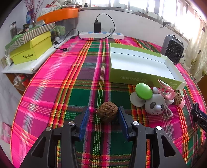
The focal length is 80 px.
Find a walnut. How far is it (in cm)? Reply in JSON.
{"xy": [107, 112], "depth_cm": 10.4}
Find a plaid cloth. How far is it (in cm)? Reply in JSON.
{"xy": [72, 82], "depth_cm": 16.1}
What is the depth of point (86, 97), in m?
0.141
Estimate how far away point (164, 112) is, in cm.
12.4
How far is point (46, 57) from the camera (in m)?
0.238
